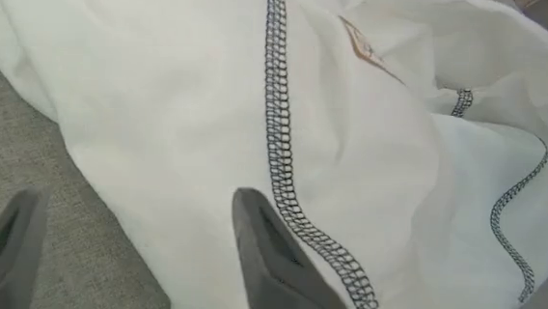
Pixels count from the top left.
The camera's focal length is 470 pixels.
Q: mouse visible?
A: No
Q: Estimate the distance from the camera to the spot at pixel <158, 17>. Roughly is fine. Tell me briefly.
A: Depth: 15 centimeters.
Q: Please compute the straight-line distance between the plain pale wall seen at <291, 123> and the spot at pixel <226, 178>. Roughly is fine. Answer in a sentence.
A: I don't see the plain pale wall anywhere in the frame.
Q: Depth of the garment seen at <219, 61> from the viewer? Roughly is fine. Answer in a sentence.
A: It's roughly 15 centimeters from the lens.
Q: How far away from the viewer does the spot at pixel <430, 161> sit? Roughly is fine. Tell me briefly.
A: Depth: 17 centimeters.
